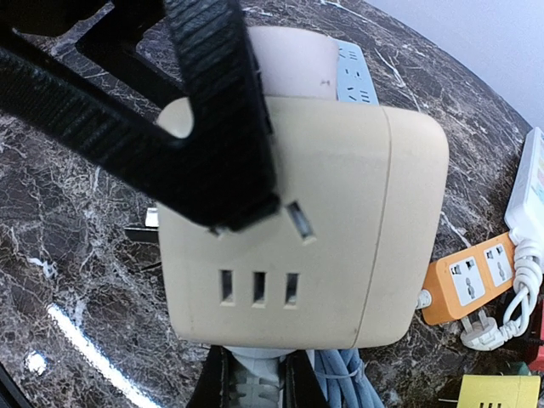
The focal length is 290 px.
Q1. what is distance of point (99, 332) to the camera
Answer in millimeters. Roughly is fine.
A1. about 159 mm

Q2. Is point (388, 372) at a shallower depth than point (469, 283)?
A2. yes

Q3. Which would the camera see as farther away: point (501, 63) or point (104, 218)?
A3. point (501, 63)

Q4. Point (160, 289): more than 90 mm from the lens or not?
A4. yes

